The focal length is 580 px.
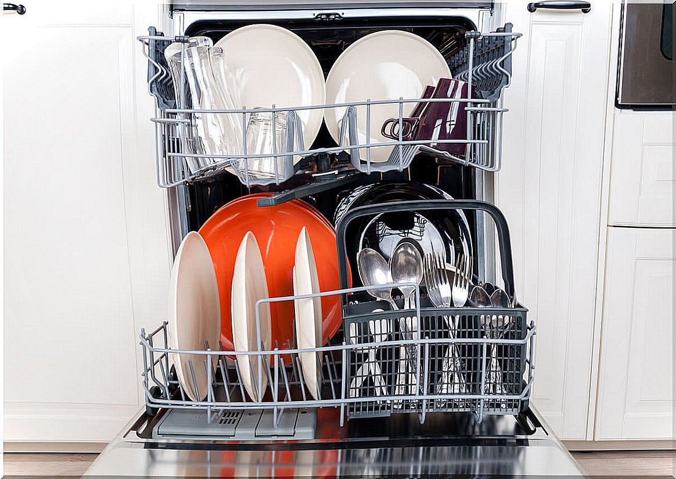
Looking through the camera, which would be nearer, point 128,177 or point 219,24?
point 219,24

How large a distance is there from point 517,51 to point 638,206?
39cm

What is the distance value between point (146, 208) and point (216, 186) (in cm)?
23

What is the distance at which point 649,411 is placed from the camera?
1229 millimetres

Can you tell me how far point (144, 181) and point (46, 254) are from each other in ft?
0.85

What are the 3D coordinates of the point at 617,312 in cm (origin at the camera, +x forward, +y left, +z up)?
(120, -58, -15)

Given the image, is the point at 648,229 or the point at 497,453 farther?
the point at 648,229

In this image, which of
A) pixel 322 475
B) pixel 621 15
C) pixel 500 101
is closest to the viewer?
pixel 322 475

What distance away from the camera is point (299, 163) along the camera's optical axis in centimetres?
94

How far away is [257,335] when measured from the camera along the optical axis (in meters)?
0.70

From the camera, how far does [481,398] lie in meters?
0.69

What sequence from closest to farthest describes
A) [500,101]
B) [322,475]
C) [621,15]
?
1. [322,475]
2. [500,101]
3. [621,15]

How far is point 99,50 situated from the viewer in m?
1.11

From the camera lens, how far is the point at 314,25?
98 cm

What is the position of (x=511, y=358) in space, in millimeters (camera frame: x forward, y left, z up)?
(700, -209, -144)

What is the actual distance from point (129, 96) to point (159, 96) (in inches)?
14.3

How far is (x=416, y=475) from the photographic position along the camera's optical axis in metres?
0.65

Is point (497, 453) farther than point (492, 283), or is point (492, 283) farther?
point (492, 283)

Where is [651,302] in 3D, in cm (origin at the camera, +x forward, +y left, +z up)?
(120, -65, -13)

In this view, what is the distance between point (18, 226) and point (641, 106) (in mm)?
1263

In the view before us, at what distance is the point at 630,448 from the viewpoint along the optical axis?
126 cm

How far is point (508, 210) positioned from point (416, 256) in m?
0.34

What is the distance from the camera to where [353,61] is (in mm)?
958
